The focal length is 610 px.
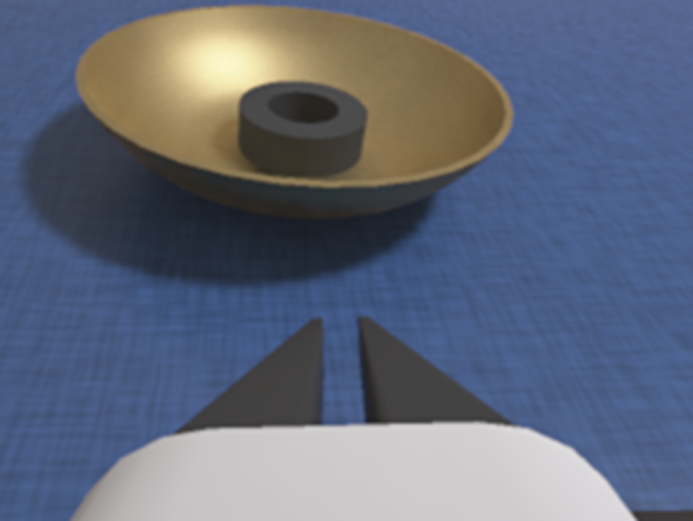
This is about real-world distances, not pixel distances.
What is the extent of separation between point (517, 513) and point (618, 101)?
0.381 metres

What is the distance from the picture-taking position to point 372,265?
22.4 centimetres

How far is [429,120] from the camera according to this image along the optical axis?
288 mm

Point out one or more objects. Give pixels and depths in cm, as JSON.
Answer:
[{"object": "bowl", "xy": [238, 49], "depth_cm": 30.9}]

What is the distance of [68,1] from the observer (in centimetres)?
40.3

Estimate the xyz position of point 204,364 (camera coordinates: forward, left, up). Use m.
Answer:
(0.178, 0.042, -0.030)

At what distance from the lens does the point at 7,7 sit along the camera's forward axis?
38.1 centimetres

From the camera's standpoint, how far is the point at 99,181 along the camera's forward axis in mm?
243

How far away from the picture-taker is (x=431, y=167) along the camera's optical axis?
0.260 metres

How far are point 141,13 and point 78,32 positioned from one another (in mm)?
54

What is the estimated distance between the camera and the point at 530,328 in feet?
0.684

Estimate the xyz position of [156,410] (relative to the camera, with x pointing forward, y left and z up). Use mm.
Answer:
(164, 51, -40)

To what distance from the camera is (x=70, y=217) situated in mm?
223

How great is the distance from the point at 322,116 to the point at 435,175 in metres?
0.104
